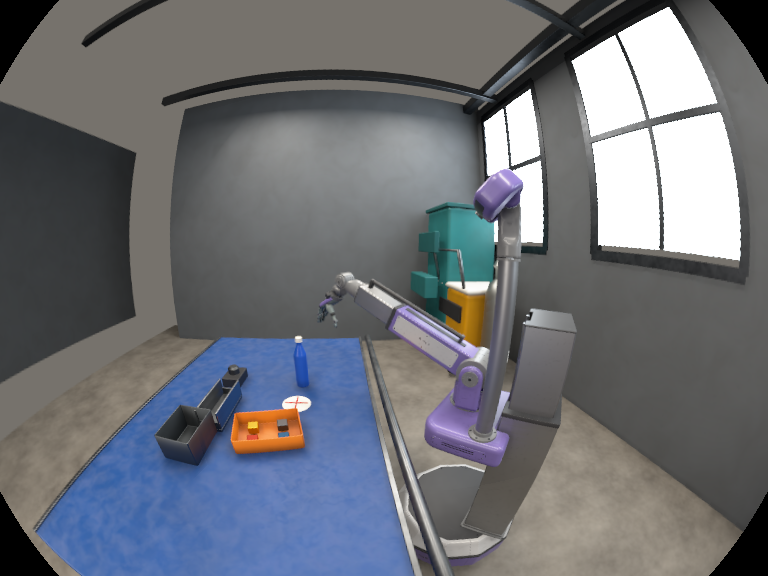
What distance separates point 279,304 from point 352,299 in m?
1.049

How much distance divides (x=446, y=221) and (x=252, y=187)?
2.657 meters

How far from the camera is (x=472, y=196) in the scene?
12.073ft

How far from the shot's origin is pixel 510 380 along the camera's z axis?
250.6cm

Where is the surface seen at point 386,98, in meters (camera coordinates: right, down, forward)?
(0.038, -2.852, 3.229)

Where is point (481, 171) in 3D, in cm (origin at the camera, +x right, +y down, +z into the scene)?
(151.3, -180.8, 359.7)

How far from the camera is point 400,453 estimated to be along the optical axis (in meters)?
0.630

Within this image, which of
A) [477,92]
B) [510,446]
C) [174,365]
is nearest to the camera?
[510,446]

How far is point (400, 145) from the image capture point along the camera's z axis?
3393mm

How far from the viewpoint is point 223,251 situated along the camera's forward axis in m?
3.241

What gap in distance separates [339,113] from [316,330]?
3187 millimetres

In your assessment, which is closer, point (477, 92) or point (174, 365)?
point (174, 365)

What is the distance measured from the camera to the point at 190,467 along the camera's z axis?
0.469 meters

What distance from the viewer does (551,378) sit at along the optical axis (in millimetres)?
587

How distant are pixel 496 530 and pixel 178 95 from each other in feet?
16.866

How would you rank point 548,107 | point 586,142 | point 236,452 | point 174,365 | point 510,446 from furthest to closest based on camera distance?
point 174,365 > point 548,107 > point 586,142 > point 510,446 > point 236,452

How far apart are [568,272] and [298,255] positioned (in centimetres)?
325.1

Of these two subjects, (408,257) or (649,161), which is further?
(408,257)

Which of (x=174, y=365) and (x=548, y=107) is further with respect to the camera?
(x=174, y=365)

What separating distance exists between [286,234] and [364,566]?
3.559 m

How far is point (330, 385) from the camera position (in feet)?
3.434

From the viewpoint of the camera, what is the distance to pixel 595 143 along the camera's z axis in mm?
1516

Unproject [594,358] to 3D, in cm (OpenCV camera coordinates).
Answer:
(184.0, 61.6, 171.3)
